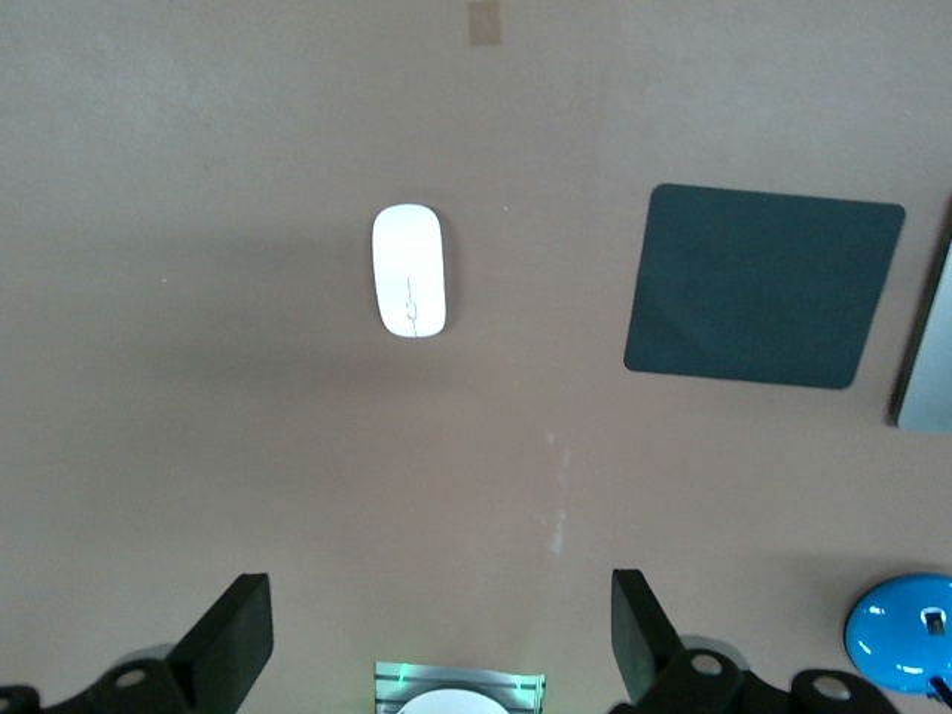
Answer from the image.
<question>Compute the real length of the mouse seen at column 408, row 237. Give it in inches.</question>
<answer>About 4.4 inches, I think.</answer>
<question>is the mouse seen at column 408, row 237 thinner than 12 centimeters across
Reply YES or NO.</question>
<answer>YES</answer>
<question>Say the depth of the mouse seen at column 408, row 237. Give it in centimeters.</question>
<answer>It's about 47.5 centimeters away.</answer>
